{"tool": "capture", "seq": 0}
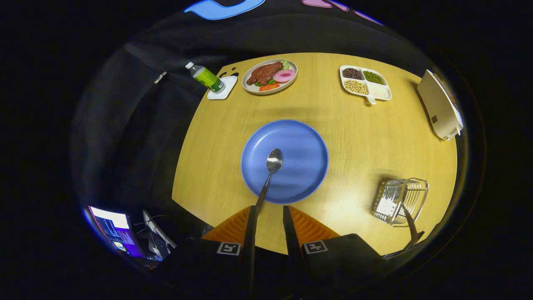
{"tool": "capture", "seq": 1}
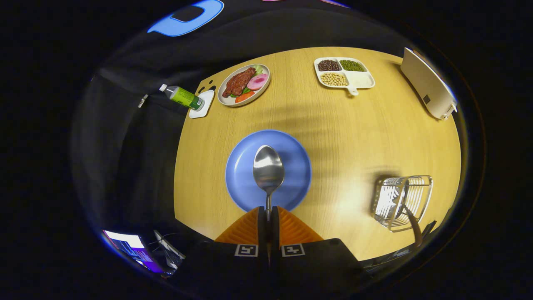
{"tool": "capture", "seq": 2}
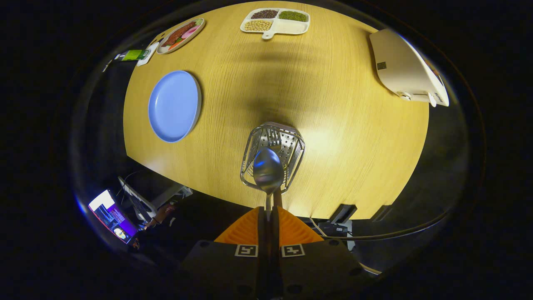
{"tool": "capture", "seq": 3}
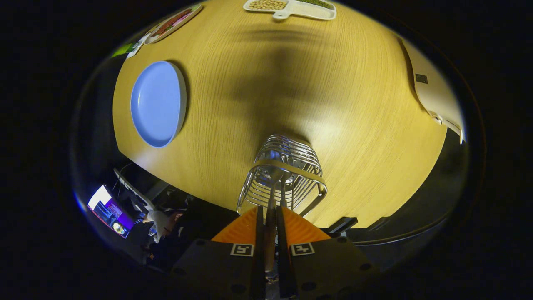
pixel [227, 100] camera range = 18.5cm
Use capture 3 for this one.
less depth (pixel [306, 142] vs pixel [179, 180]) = pixel [306, 142]
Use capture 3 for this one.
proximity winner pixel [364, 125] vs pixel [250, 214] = pixel [250, 214]
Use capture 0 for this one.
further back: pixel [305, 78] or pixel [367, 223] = pixel [305, 78]
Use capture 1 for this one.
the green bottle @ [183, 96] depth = 39.8cm
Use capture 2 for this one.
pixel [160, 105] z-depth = 27.2cm
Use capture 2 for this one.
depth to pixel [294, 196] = 31.8cm
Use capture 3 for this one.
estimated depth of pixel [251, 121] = 19.6cm
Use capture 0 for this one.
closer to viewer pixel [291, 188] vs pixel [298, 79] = pixel [291, 188]
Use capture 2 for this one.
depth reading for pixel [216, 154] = 31.3cm
